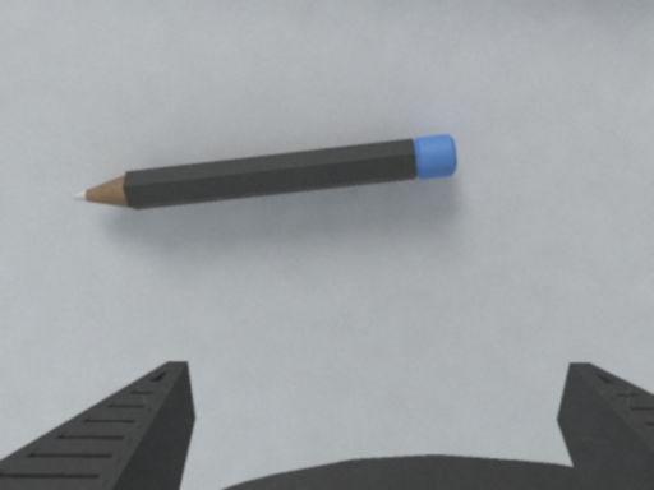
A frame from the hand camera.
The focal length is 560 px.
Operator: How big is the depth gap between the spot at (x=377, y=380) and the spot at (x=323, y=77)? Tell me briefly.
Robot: About 1.3 inches further away.
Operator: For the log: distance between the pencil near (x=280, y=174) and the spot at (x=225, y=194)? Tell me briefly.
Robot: It's about 0.5 inches.
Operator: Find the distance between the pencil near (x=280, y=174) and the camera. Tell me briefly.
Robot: I'd say 4.7 inches.
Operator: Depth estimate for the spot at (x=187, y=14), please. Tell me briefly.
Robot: 4.6 inches from the camera.
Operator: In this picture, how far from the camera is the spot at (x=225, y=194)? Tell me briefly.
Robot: Somewhere near 4.8 inches.
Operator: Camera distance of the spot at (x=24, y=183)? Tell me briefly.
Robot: That's 5.2 inches.
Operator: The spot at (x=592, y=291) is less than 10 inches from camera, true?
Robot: yes
